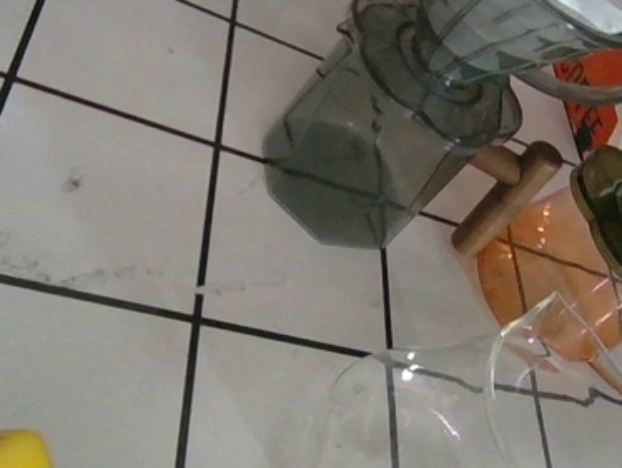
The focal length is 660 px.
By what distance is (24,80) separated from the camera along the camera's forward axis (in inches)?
12.31

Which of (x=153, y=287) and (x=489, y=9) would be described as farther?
(x=153, y=287)

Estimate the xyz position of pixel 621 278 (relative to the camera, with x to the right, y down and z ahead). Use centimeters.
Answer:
(14.9, 2.2, 30.3)

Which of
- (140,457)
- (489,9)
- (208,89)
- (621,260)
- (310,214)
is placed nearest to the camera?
(489,9)

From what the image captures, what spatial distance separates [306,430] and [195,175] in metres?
0.133

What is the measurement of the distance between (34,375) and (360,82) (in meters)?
0.171

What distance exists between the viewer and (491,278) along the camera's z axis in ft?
1.261

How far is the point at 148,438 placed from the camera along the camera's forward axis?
25.6 cm

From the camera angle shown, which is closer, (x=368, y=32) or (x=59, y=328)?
(x=59, y=328)

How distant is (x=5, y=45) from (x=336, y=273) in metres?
0.191

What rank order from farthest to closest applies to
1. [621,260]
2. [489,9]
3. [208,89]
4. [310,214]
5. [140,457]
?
[208,89] > [310,214] > [621,260] > [140,457] > [489,9]

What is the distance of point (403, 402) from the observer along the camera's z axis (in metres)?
0.318

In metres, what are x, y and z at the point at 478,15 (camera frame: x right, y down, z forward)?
(0.062, -0.081, 0.238)

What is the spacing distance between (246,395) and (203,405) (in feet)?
0.064

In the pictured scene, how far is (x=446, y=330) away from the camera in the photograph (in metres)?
0.354

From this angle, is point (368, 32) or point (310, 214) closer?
point (368, 32)

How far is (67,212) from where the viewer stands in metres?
0.289

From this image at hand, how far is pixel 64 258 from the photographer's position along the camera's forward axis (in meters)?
0.278

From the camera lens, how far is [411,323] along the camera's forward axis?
0.346 metres

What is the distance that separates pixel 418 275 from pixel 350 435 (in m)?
0.106

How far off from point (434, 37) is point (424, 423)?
0.591 ft

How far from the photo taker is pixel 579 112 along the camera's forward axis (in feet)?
1.743

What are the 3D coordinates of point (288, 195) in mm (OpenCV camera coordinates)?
(-11, -20, 340)
